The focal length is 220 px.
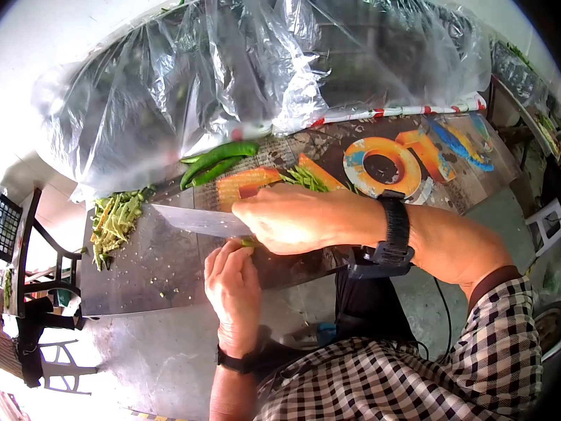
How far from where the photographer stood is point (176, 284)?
0.962 feet

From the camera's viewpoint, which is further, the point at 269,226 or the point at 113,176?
the point at 113,176

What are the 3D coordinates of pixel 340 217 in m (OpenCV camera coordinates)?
(0.048, 0.005, 0.167)

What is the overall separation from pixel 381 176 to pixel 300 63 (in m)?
0.229

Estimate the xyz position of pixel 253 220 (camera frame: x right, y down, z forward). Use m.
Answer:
(-0.026, 0.009, 0.207)

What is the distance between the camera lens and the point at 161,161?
38.8 cm

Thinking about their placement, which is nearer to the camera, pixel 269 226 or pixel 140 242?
pixel 269 226

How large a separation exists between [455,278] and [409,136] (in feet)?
1.080

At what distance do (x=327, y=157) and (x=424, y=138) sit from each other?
0.792ft

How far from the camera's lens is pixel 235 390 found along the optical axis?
216 mm

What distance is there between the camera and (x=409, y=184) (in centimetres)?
32.7

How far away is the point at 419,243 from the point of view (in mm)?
151

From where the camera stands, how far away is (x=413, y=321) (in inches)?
31.69

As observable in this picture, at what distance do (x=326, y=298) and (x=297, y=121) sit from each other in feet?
2.801

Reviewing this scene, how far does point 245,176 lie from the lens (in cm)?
36.9

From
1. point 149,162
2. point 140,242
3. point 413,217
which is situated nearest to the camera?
point 413,217

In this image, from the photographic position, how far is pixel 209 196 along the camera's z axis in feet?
1.177

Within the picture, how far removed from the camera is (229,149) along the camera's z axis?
0.368 metres

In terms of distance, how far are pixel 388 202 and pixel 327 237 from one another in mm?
61

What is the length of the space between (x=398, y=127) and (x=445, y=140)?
0.416 feet

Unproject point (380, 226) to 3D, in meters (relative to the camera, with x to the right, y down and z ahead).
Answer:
(0.080, 0.012, 0.158)

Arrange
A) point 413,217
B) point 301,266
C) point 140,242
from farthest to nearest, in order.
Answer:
point 140,242
point 301,266
point 413,217

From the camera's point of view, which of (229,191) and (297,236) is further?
(229,191)
